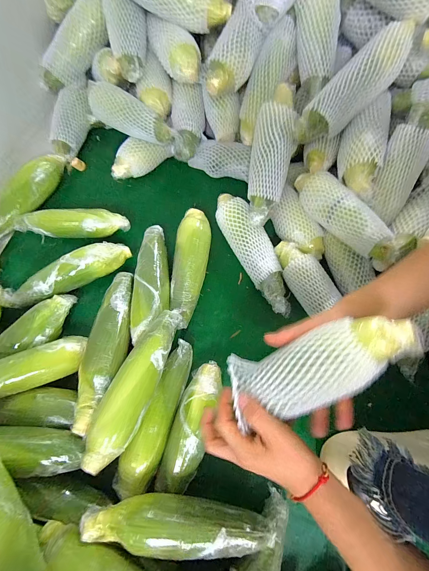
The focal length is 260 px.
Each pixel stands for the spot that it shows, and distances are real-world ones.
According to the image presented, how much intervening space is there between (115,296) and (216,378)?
0.23 m

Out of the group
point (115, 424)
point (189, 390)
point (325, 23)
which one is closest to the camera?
point (115, 424)

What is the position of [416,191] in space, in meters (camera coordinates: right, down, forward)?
(0.371, -0.172, 0.459)

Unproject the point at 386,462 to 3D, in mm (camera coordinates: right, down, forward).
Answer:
(186, 191, 262)

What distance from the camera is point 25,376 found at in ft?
1.35

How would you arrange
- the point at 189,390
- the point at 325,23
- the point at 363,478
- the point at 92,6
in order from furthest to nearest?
1. the point at 92,6
2. the point at 325,23
3. the point at 189,390
4. the point at 363,478

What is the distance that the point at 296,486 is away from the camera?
25.6 cm

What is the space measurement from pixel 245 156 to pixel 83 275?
1.342 feet

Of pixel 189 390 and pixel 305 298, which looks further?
pixel 305 298

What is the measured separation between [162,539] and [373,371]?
1.081 ft

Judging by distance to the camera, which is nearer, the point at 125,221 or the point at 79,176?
the point at 125,221

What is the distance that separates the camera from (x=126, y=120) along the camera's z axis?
1.781 ft

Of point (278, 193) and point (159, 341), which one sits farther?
point (278, 193)

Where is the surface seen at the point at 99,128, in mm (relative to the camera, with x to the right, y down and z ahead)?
(-271, -371, 648)

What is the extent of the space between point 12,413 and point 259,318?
0.43 m

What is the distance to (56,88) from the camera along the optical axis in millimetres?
608

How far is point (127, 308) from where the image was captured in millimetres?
467

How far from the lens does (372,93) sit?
1.418ft

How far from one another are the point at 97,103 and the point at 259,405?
0.65 meters

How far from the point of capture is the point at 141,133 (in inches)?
21.29

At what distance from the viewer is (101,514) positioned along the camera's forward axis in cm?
32.9

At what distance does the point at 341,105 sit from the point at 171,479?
2.157 ft

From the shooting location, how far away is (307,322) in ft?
1.01
